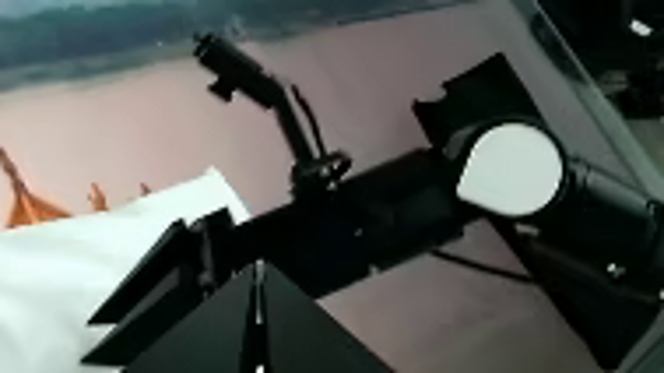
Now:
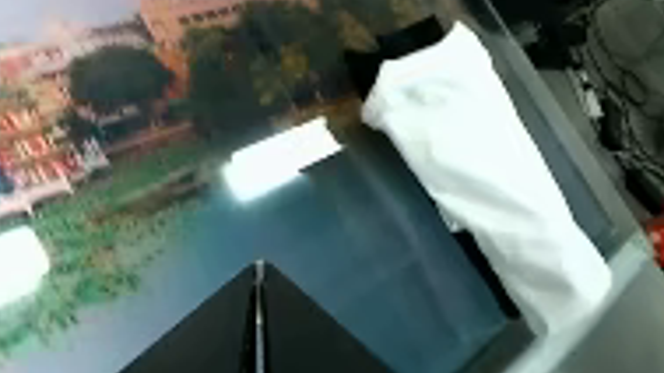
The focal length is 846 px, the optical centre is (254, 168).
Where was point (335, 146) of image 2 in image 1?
hidden
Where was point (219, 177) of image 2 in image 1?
hidden
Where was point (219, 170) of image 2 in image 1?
hidden
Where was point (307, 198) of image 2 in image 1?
hidden
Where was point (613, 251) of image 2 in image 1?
out of view
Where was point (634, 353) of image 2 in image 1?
out of view
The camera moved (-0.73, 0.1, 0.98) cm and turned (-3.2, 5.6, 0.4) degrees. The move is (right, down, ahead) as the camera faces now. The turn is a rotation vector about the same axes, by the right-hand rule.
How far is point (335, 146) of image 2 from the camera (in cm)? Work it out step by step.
Same point in image 1: hidden, so can't triangulate
Depth ≈ 81.5 cm
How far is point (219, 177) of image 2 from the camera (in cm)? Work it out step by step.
Same point in image 1: hidden, so can't triangulate
Depth ≈ 70.3 cm
